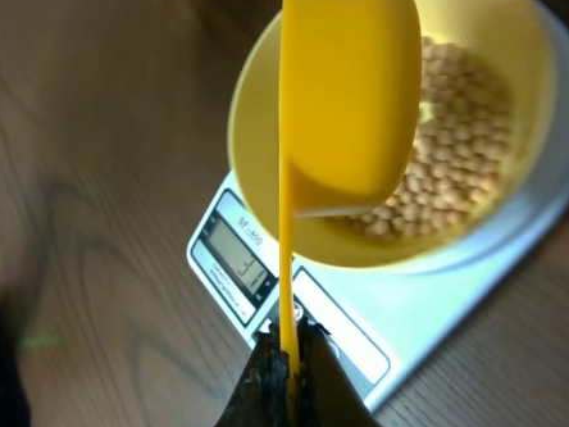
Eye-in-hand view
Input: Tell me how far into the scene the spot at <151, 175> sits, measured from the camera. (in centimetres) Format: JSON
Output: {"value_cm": 33.6}
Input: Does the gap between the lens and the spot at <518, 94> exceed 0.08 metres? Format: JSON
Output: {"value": true}
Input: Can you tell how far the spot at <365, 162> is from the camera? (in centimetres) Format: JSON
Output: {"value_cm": 9.7}
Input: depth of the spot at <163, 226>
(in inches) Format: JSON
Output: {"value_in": 12.5}
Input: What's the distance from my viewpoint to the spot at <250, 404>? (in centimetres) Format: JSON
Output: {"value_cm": 6.2}
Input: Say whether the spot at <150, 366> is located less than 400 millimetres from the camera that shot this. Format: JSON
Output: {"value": true}
